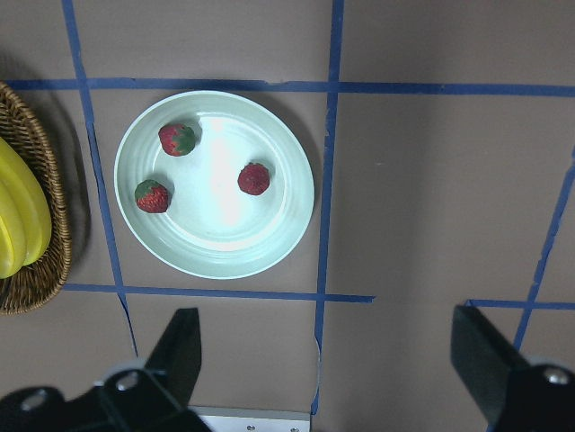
what depth is the basket seen at (60, 233) at
(A) 16.9 inches
(B) 8.0 inches
Answer: A
what depth is the point at (472, 84) at
(A) 15.0 inches
(B) 61.5 inches
(C) 30.4 inches
Answer: A
what depth is the point at (416, 130) at
(A) 15.8 inches
(B) 3.0 inches
(C) 5.3 inches
(D) 9.1 inches
Answer: A
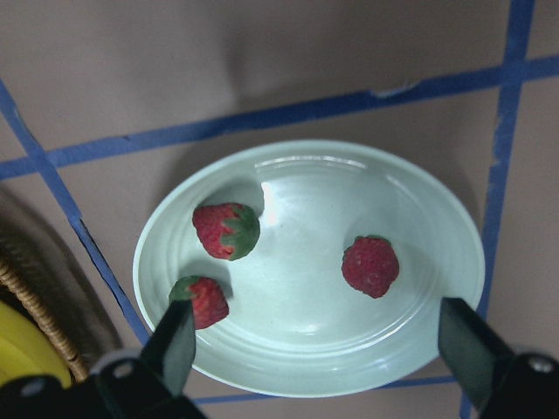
what depth is the point at (93, 296) at
(A) 4.5 inches
(B) 3.0 inches
(C) 10.7 inches
(D) 7.0 inches
Answer: C
what depth is the plate seen at (305, 314) at
(A) 5.5 inches
(B) 10.6 inches
(C) 2.9 inches
(D) 1.5 inches
Answer: B
what depth is the point at (330, 80) at
(A) 11.4 inches
(B) 7.3 inches
Answer: B
